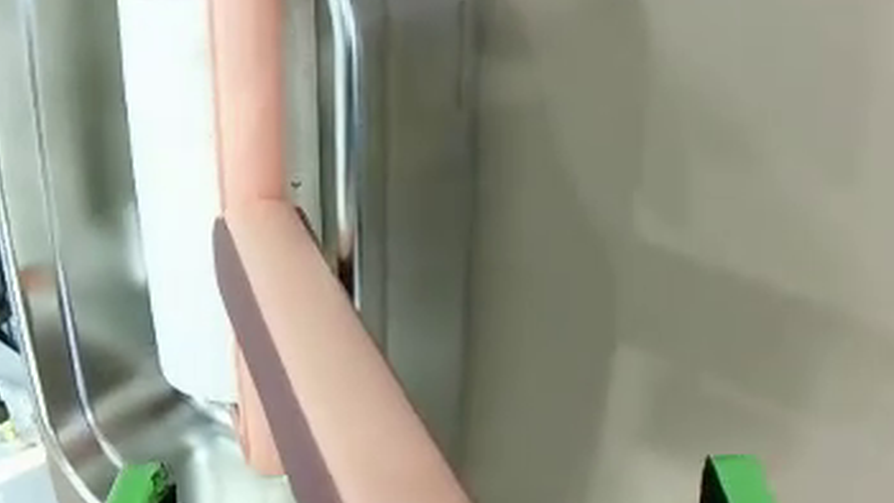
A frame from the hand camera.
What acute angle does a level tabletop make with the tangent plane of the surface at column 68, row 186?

90°

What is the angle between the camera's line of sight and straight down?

41°

